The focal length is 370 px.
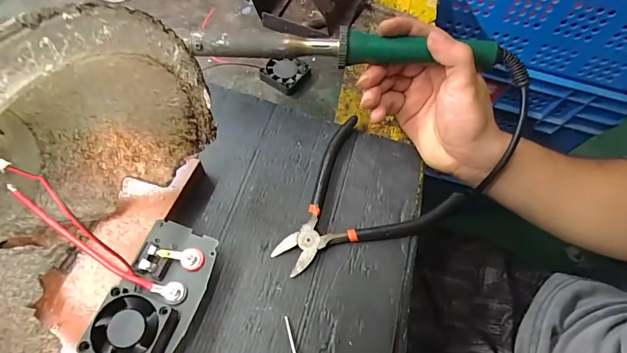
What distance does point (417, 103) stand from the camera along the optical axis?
0.336 m

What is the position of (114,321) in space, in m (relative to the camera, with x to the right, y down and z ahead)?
(-0.120, 0.088, 0.222)

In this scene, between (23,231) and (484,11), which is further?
(484,11)

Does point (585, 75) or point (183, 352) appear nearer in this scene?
point (183, 352)

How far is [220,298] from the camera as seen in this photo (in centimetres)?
27.2

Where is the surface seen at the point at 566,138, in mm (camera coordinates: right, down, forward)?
(479, -73, 698)

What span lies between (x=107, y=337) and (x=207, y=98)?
160 mm

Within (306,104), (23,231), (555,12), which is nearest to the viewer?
(23,231)

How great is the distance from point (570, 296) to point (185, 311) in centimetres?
36.2

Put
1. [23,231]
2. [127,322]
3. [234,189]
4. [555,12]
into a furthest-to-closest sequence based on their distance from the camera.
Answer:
[555,12] > [234,189] > [23,231] > [127,322]

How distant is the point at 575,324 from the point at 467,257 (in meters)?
0.110

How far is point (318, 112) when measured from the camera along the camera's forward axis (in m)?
0.364

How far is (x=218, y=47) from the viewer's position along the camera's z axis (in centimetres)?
30.0

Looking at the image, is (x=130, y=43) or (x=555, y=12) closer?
(x=130, y=43)

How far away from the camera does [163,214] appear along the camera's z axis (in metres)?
0.276

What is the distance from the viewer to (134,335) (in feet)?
0.726

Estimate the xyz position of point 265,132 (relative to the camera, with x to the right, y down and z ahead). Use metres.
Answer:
(-0.044, -0.040, 0.341)

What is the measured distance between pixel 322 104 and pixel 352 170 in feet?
0.267

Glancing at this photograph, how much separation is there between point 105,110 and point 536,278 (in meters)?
0.447

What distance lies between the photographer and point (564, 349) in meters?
0.313

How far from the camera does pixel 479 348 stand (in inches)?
13.24

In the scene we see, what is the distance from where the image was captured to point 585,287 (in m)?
0.388

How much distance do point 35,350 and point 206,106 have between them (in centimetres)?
17.3
